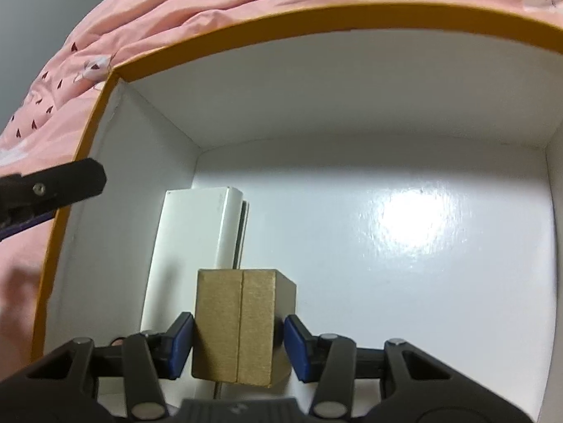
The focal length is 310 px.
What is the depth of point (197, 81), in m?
0.173
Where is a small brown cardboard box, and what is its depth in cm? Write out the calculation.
Pixel: (240, 324)
Edges: (239, 385), (248, 269)
Span in pixels = √((248 − 239)² + (385 − 269)²) = 116 px
Actual span ≈ 5.2 cm
Distance from the camera = focal length × actual span / span in pixels = 310 × 5.2 / 116 = 13.9 cm
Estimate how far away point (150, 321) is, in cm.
21.1
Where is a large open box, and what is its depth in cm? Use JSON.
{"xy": [369, 105], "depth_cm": 16.7}
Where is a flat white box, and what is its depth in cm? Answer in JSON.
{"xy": [195, 238], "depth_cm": 21.2}
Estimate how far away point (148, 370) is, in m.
0.074
